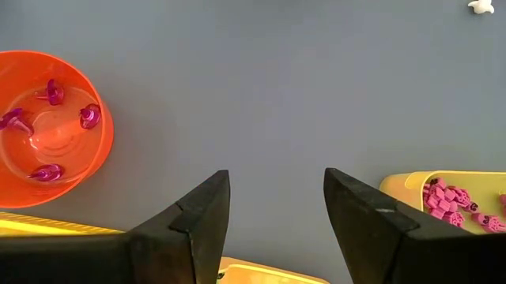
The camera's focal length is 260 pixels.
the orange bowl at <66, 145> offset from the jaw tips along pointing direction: 119mm
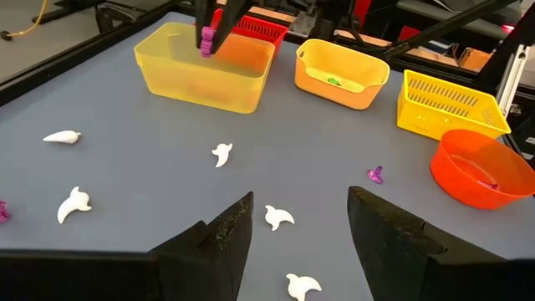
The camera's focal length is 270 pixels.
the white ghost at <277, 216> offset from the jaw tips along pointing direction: 147mm
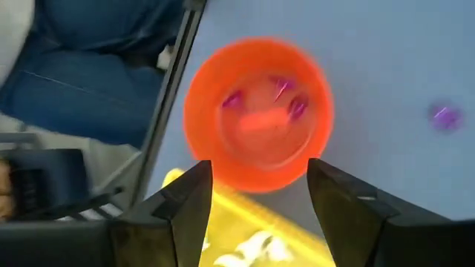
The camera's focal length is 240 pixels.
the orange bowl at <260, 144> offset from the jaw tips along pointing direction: 111mm
